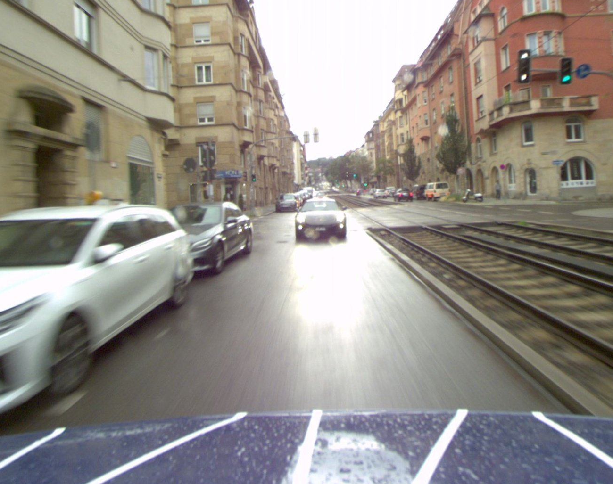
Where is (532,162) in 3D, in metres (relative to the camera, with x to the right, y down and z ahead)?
(18.28, -6.41, 33.41)

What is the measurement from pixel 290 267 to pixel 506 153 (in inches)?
1312

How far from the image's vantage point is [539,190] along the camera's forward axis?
33.3 meters

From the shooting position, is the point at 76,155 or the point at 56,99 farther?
the point at 76,155

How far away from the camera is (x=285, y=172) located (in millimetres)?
77598

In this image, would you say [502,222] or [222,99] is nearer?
[502,222]

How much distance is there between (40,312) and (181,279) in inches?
114

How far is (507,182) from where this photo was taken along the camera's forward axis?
122ft

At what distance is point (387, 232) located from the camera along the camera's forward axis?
646 inches

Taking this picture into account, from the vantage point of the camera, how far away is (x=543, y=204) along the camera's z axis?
3036cm

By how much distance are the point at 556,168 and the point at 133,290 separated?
36107 mm

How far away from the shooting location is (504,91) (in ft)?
117

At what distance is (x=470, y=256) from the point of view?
1093 cm

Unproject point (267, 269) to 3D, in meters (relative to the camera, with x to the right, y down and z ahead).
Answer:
(-0.81, 0.58, 9.59)

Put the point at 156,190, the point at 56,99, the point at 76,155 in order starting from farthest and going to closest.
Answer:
1. the point at 156,190
2. the point at 76,155
3. the point at 56,99

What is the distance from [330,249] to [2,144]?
910cm

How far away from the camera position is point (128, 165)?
14.8 meters

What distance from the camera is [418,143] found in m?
69.2

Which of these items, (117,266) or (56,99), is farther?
(56,99)

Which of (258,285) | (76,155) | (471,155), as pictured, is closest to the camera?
(258,285)

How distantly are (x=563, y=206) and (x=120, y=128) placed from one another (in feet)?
96.3

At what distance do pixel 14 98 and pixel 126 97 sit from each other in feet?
19.1

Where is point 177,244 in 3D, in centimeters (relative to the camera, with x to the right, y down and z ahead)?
(-190, 2, 650)
